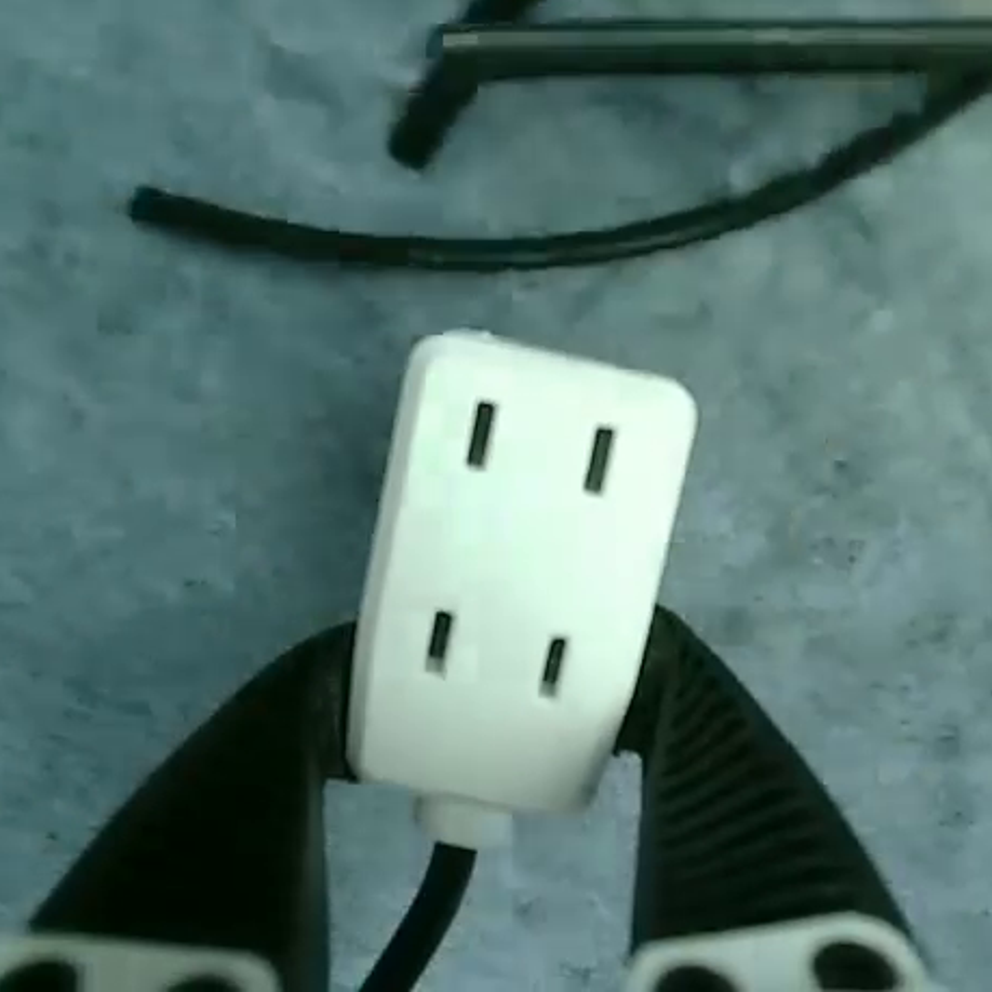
How long would the plug at column 534, row 461 be if I held it up to a ruler? Answer in cm. Leave out the unit. 6
Verify: width of the plug at column 534, row 461 > 2 cm? Return a boolean. true
